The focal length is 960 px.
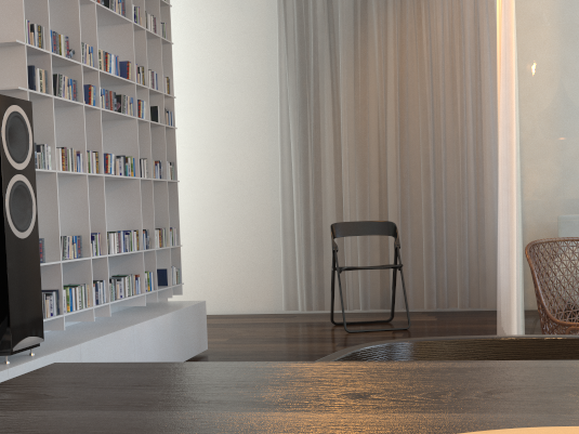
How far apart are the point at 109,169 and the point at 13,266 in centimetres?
137

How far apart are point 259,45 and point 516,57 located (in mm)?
3903

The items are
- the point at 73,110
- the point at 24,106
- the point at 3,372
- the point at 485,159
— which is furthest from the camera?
the point at 485,159

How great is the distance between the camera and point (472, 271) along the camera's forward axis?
24.5 feet

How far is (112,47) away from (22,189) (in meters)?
1.78

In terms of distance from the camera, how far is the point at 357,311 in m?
7.99

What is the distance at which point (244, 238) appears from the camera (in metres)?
8.17

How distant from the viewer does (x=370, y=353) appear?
1293 mm

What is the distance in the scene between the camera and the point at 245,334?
6.76m

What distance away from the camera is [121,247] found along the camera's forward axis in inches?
196

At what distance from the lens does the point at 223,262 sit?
821 centimetres

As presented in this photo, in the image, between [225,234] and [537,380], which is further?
[225,234]

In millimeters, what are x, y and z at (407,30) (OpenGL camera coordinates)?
(918, 1446, -7558)

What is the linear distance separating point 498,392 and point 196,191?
743 centimetres

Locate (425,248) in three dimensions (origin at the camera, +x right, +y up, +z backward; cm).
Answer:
(107, -25, -750)

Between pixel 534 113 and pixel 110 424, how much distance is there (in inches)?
156

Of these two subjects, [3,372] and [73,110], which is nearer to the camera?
[3,372]

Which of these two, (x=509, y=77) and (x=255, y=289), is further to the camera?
(x=255, y=289)

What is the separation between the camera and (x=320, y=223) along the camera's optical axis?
25.2ft

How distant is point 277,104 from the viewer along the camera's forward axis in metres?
8.10

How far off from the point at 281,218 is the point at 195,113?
1.26 metres

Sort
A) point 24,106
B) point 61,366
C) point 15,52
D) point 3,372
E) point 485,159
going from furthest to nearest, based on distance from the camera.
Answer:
point 485,159 → point 15,52 → point 24,106 → point 3,372 → point 61,366

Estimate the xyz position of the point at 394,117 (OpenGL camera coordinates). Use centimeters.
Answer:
(82, 77, -754)
